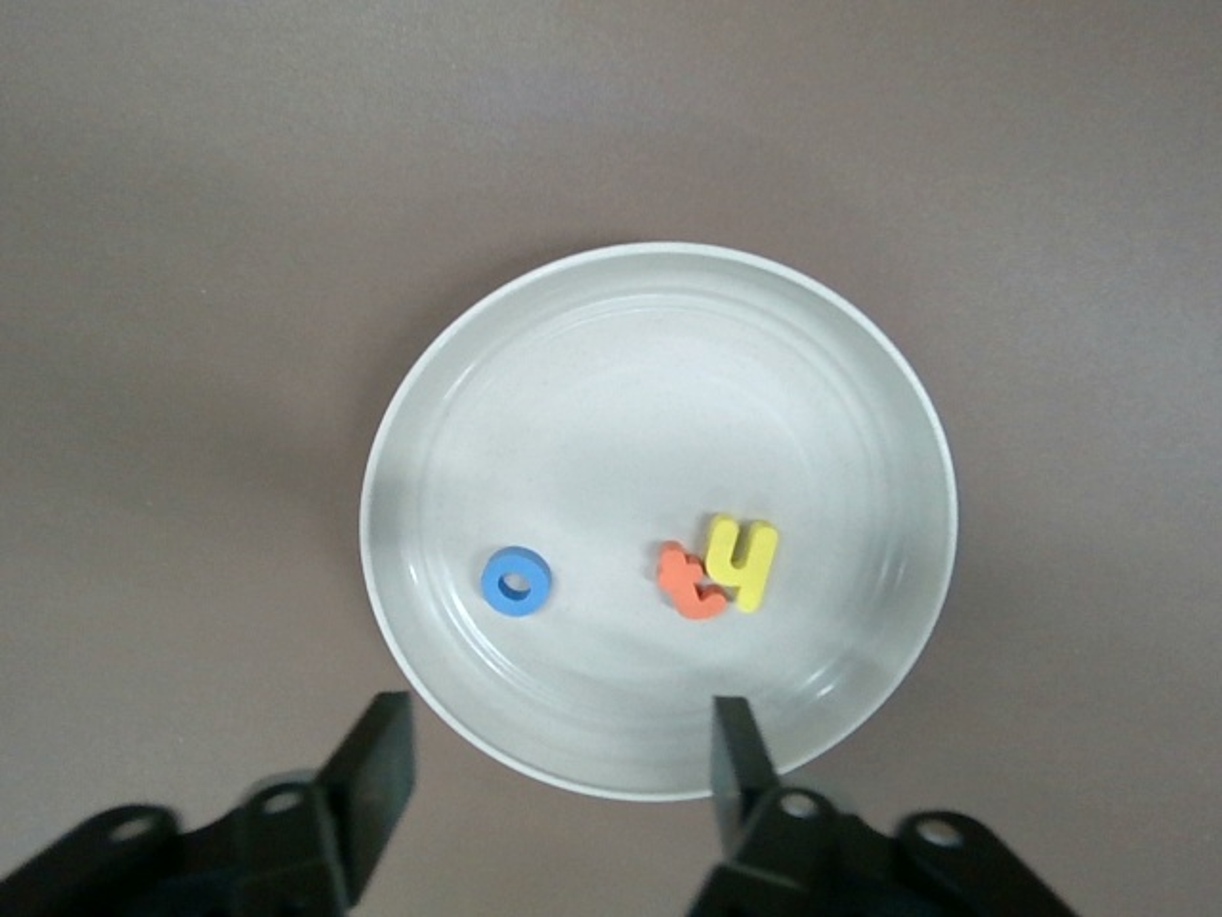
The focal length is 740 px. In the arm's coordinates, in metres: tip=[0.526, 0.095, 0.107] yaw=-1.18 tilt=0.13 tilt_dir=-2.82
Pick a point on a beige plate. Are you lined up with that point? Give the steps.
Beige plate: at (650, 258)
Going straight down, the gripper lands at: (585, 554)
Error right in the image ≈ 0.022 m
Error up in the image ≈ 0.102 m
Image right, in the arm's axes = (cos(yaw), sin(yaw)) = (cos(-1.18), sin(-1.18)) = (0.381, -0.925)
Image up, in the arm's axes = (-sin(yaw), cos(yaw)) = (0.925, 0.381)
Move = error right × image right + error up × image up = 0.022 × (0.381, -0.925) + 0.102 × (0.925, 0.381) = (0.103, 0.019) m
Goal = tip + move = (0.526, 0.095) + (0.103, 0.019) = (0.629, 0.114) m
Length of the move = √(0.103² + 0.019²) = 0.105 m
Lined up (within 0.02 m)? 0.105 ≥ 0.02, so no
